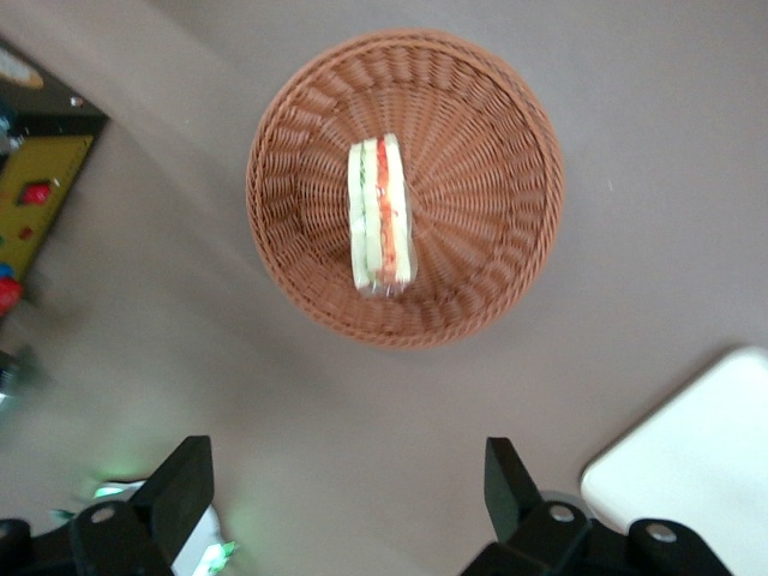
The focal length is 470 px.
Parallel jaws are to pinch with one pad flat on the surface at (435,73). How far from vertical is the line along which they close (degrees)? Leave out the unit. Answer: 60
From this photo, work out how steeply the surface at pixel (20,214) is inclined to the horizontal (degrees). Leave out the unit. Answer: 89
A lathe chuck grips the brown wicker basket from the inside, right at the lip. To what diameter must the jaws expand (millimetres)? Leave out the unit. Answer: 275
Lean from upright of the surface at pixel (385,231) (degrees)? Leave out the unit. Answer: 50
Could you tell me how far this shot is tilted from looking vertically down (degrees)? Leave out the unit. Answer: 19
